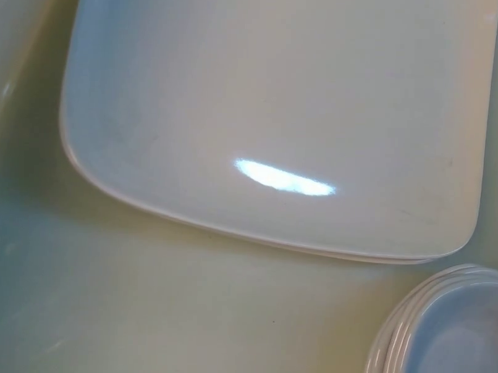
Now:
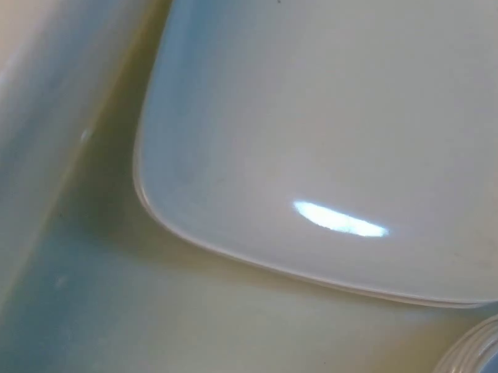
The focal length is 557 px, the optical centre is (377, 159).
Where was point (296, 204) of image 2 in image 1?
[236, 163]
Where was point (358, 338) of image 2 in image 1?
[305, 295]
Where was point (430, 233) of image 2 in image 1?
[377, 190]
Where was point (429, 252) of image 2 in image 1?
[376, 209]
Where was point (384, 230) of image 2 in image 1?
[330, 189]
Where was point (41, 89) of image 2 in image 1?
out of view
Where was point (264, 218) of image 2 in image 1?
[204, 178]
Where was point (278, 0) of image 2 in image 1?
out of view
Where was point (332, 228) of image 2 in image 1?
[276, 187]
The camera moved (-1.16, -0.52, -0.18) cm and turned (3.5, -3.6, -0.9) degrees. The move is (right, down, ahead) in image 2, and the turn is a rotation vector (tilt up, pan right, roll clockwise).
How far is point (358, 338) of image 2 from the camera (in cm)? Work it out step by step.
In image 1: (305, 295)
Lens distortion: small
Corrected for the turn = (305, 295) rotated by (-3.5, 3.6, 0.9) degrees = (337, 330)
Parallax in x = 337 − 358 = -21 px
Pixels from centre = 337 − 377 = -40 px
Depth = (focal length × move right − pixels from centre × move ahead) ÷ parallax = (557 × (-1.16) − (-40) × (-0.18)) ÷ (-21) = (-646.12 − 7.2) ÷ (-21) = -653.32 ÷ (-21) = 31.1 cm
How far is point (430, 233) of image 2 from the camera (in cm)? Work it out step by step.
In image 1: (377, 190)
Lens distortion: small
Corrected for the turn = (377, 190) rotated by (-3.5, 3.6, 0.9) degrees = (411, 225)
Parallax in x = 411 − 430 = -19 px
Pixels from centre = 411 − 377 = 34 px
Depth = (focal length × move right − pixels from centre × move ahead) ÷ parallax = (557 × (-1.16) − 34 × (-0.18)) ÷ (-19) = (-646.12 − (-6.12)) ÷ (-19) = -640 ÷ (-19) = 33.7 cm
